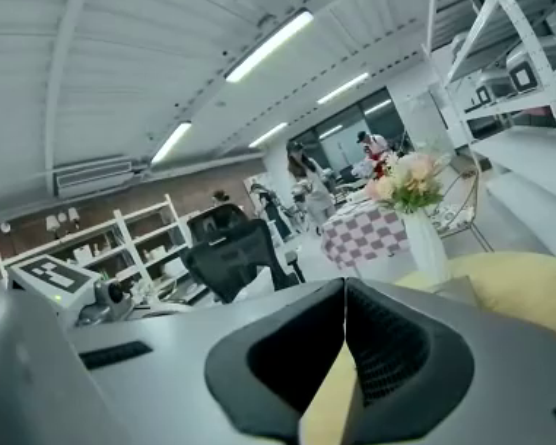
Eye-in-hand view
(1) between the spot at (501, 245) and the spot at (331, 113) which is further from camera
(a) the spot at (331, 113) (b) the spot at (501, 245)
Solution: a
(2) what is the distance from camera to the spot at (207, 123) minus the distance to the spot at (400, 197)
(a) 2.04 m (b) 6.24 m (c) 3.56 m
Solution: c
(3) Estimate the distance that separates the spot at (206, 22) and the spot at (331, 113).
(a) 1.62 m (b) 3.31 m
Solution: b
(4) how far away is the spot at (153, 172) from the camera in this shot
(a) 2.92 m (b) 4.44 m
Solution: b
(5) Depth check: which is nearer the camera, the spot at (206, 22) or the spot at (196, 151)?
(a) the spot at (196, 151) (b) the spot at (206, 22)
Solution: b
(6) How far do you reckon the spot at (153, 172) is from the spot at (501, 245)?
(a) 5.50 m (b) 10.04 m (c) 18.36 m
Solution: a
